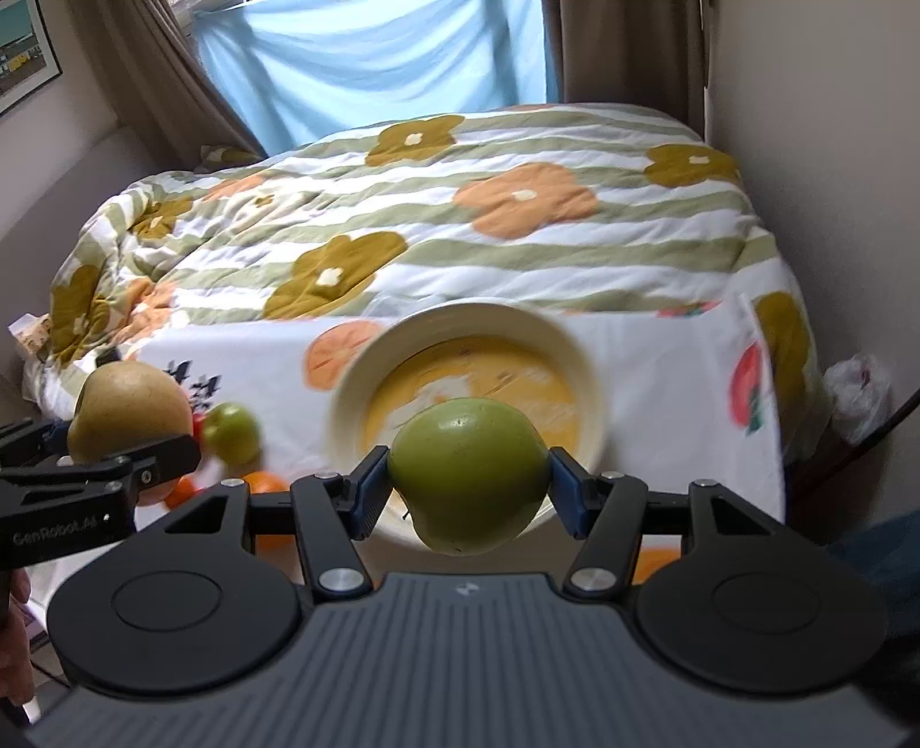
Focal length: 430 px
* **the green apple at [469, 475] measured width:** 5 centimeters
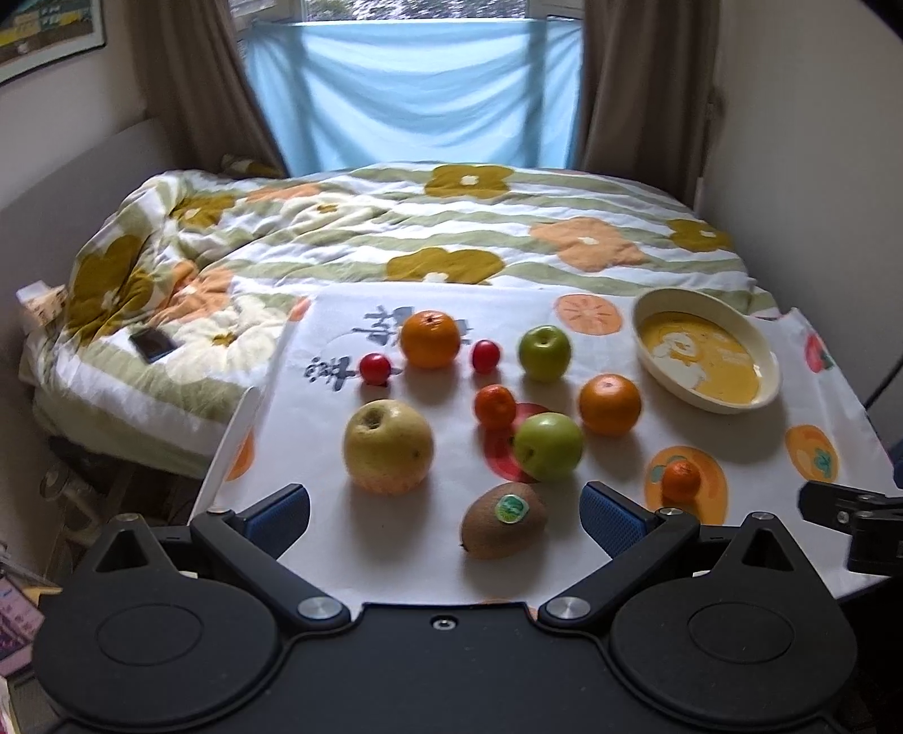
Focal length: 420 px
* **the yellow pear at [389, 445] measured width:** 7 centimeters
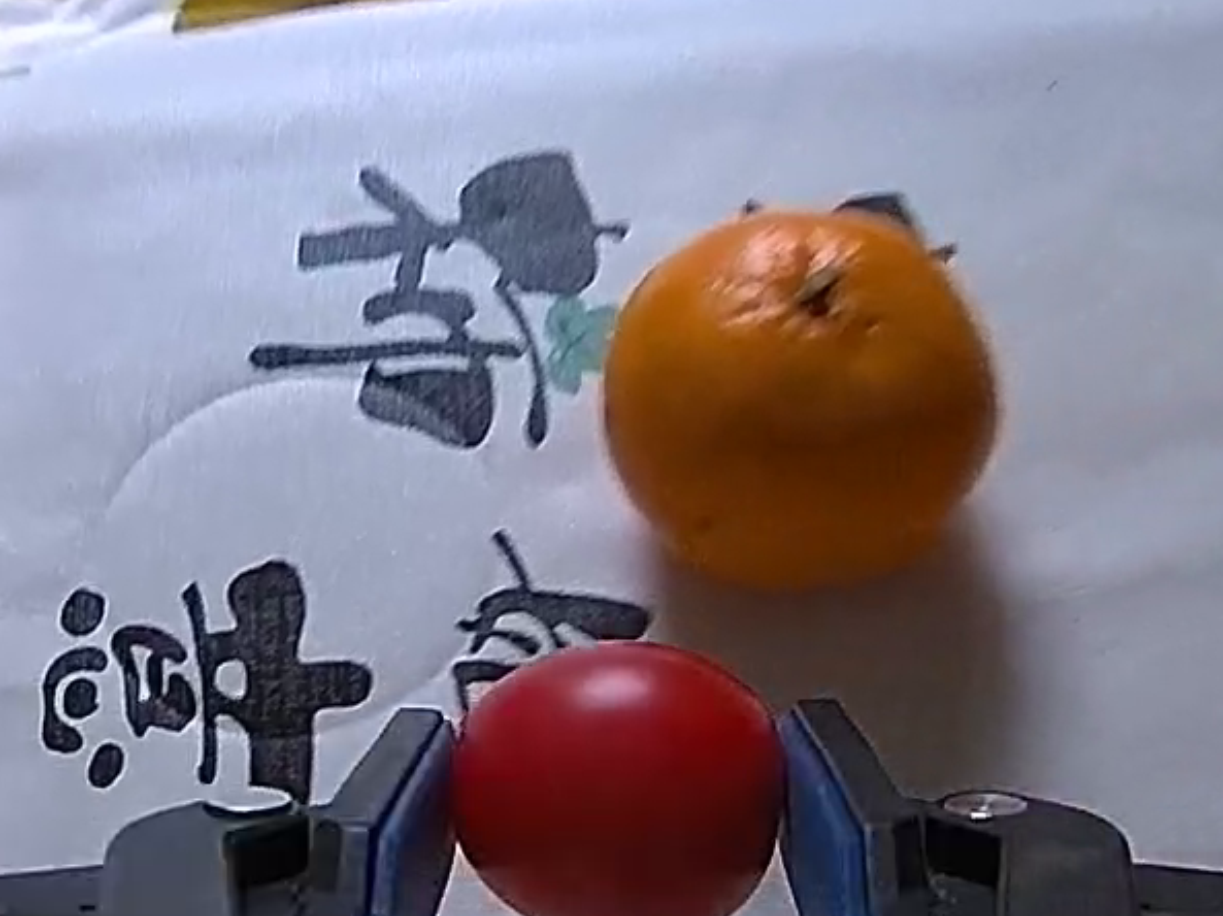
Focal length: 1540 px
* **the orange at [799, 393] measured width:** 6 centimeters
